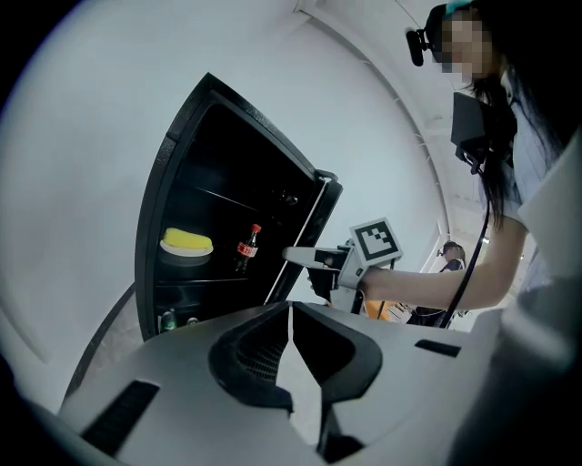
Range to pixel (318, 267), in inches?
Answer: 8.5
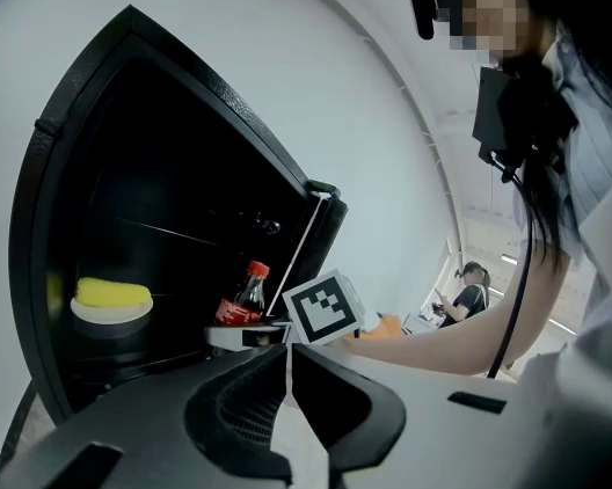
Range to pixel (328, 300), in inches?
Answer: 6.8
